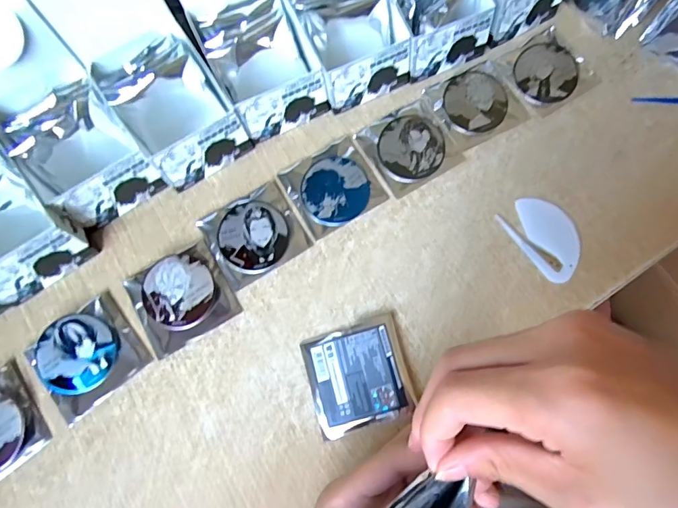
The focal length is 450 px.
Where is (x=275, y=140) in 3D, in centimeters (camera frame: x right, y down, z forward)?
(-5.4, -9.8, 39.6)

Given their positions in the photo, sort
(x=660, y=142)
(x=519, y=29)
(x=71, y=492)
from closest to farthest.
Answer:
(x=71, y=492)
(x=660, y=142)
(x=519, y=29)

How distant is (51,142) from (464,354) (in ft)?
1.10

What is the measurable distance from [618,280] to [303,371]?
0.25m

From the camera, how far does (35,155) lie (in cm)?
34.4

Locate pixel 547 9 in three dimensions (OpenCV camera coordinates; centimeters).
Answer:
(18.9, -22.2, 39.4)

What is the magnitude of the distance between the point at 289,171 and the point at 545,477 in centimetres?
29.0

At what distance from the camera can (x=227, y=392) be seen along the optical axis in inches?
13.23

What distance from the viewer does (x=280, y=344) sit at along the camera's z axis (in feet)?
1.12

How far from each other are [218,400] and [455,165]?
0.26 meters

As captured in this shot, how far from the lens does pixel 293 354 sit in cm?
33.8

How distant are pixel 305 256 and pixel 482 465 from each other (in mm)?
219

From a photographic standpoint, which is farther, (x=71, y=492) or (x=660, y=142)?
(x=660, y=142)

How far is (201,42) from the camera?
1.176 ft

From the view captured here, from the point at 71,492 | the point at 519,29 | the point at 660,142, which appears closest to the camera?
the point at 71,492

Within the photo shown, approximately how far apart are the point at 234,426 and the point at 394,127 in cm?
26.5

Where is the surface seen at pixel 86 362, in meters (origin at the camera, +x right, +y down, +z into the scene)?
(-0.183, 0.079, 0.345)

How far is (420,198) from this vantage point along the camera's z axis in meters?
0.37

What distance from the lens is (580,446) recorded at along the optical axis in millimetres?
136

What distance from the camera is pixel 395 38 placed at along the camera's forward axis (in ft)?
1.26

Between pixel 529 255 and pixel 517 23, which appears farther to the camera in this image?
pixel 517 23

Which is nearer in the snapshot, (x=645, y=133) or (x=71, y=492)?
(x=71, y=492)

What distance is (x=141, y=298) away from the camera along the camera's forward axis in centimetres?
35.7
